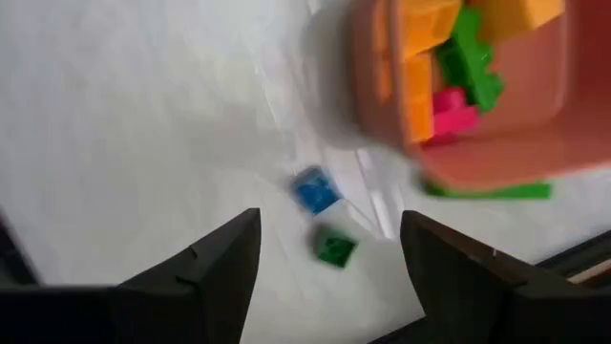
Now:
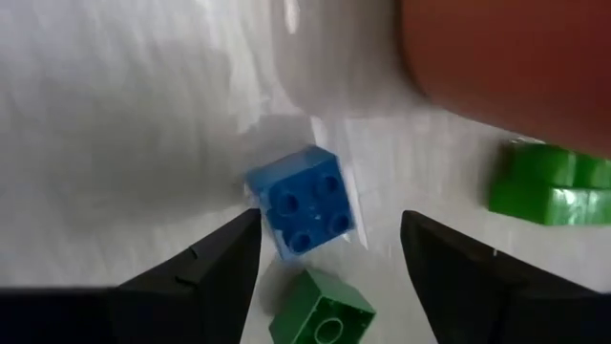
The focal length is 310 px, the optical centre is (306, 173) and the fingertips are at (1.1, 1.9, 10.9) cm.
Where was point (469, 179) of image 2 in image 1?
[412, 178]
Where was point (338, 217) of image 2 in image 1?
[331, 197]
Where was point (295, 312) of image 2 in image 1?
[321, 242]
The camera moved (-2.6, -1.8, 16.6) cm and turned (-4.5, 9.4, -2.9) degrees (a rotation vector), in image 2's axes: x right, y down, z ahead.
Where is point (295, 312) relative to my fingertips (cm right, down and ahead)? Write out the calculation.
Same point in image 1: (321, 242)
Lens distortion: small
Without the rotation = (321, 242) rotated by (4.5, -9.4, 2.9) degrees = (267, 217)
Parallax in y = 217 - 312 = -95 px
Pixels from centre = 217 - 173 = 44 px
Depth = (focal length * move down - pixels from centre * move ahead) / parallax = (310 * (-1.8) - 44 * 16.6) / (-95) = (-558 - 730.4) / (-95) = -1288.4 / (-95) = 13.6 cm
Right of the camera = (x - centre x) * depth / focal length = (295 - 306) * 13.6 / 310 = -0.5 cm
Down from the camera = (y - centre y) * depth / focal length = (312 - 173) * 13.6 / 310 = 6.1 cm
From the fingertips = (right, down, depth) - fingertips = (-0.5, 6.1, 13.6) - (1.1, 1.9, 10.9) = (-1.6, 4.2, 2.7) cm
Would closing now pinch that exact spot? no
